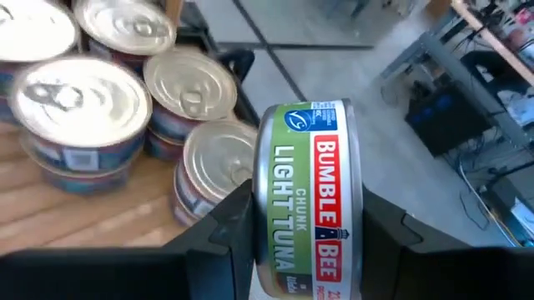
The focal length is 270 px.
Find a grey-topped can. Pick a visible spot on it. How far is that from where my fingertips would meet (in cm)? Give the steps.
Where the fingertips would meet: at (293, 196), depth ≈ 10.9 cm
Grey-topped can: at (80, 102), depth ≈ 18.8 cm
Forward = object depth - fingertip depth = 18.8 - 10.9 = 7.9 cm
Right of the fingertips ≈ -14.1 cm
Down from the fingertips ≈ -5.2 cm
Total distance = sqrt(forward^2 + right^2 + down^2) = sqrt(7.9^2 + (-14.1)^2 + (-5.2)^2) = 17.0 cm
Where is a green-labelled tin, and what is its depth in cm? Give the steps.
Pixel: (306, 163)
Opposite edges: (257, 203), (361, 198)
Size in pixels = sqrt((361 - 257)^2 + (203 - 198)^2) = 104 px
Actual size ≈ 3.1 cm
Distance = focal length * actual size / size in pixels = 270 * 3.1 / 104 = 8.0 cm
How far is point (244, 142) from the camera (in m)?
0.241
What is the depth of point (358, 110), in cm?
209.2
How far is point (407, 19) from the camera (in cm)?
380.3
